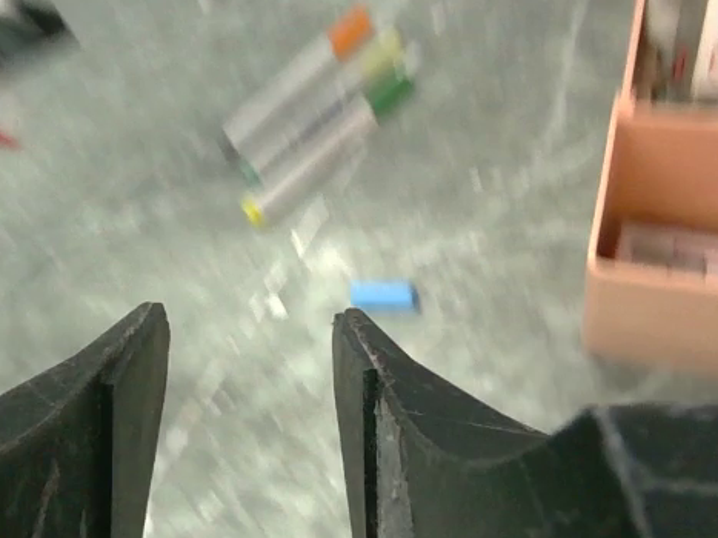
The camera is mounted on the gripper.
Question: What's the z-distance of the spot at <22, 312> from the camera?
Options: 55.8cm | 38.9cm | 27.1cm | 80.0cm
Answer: 38.9cm

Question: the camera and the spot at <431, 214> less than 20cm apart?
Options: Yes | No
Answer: No

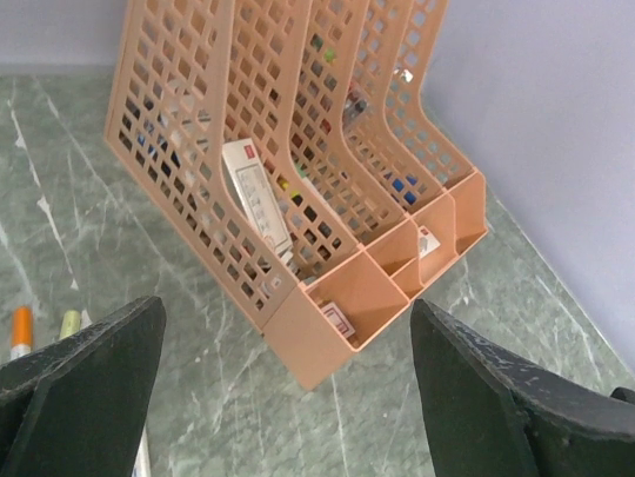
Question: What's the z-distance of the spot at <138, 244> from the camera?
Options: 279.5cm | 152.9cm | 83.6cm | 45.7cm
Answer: 45.7cm

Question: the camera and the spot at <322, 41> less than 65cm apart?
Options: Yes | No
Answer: Yes

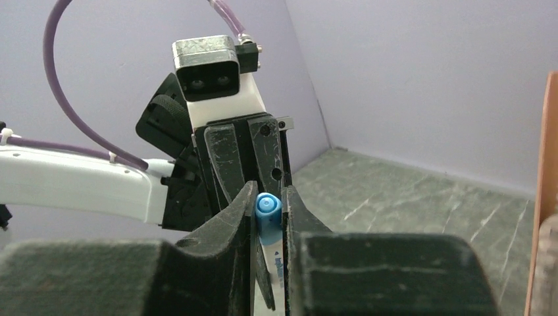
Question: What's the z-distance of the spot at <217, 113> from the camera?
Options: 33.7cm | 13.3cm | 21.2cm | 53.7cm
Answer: 21.2cm

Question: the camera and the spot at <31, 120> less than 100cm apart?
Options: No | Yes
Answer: Yes

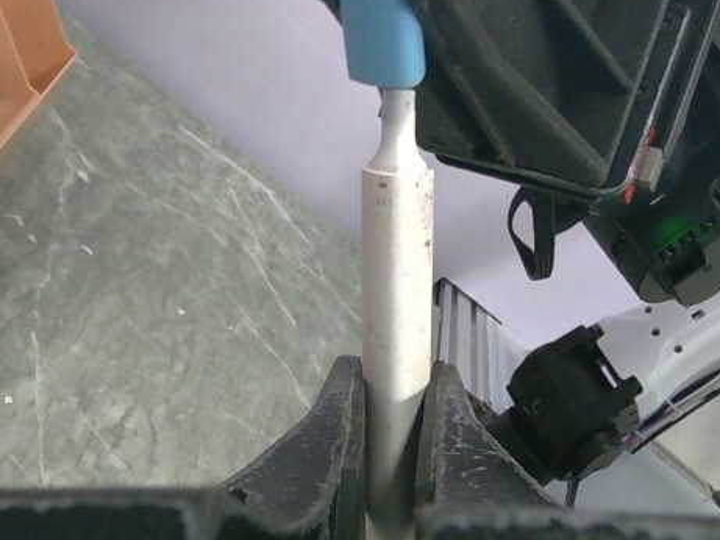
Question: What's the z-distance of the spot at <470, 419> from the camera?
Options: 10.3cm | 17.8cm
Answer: 10.3cm

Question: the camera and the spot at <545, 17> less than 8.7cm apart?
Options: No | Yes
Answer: No

